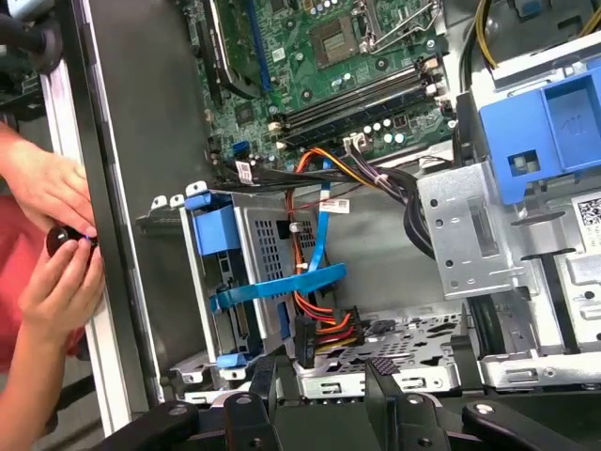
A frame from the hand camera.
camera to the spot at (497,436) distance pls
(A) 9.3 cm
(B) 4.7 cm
A
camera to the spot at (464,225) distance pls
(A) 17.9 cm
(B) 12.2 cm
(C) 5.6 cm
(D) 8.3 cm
A
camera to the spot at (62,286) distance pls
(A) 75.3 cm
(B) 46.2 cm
B
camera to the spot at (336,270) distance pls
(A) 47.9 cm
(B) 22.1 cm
B
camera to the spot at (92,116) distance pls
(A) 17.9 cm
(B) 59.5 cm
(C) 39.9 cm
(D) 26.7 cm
D
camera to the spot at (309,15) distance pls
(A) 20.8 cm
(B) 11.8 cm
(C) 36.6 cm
C
